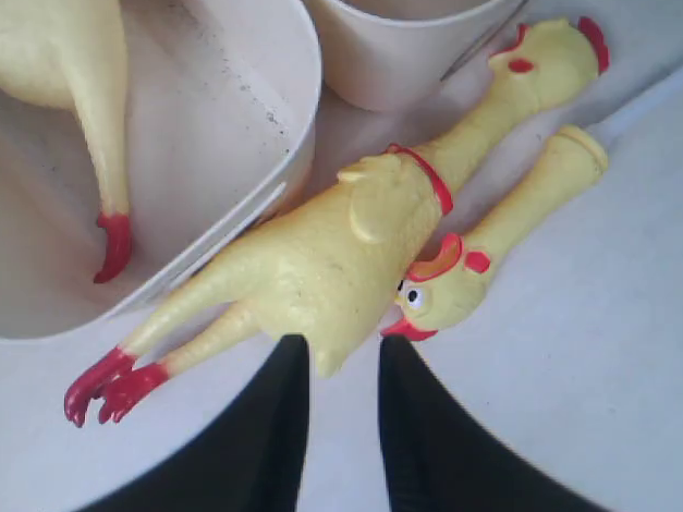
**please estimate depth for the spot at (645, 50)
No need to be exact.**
35 centimetres

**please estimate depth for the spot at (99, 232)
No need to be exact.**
34 centimetres

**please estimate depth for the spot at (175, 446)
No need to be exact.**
33 centimetres

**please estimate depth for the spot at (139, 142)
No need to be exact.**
34 centimetres

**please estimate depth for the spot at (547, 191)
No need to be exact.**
31 centimetres

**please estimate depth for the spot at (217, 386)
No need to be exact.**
33 centimetres

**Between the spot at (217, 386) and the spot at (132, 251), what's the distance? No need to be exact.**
10 centimetres

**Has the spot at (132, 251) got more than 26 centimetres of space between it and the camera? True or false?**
True

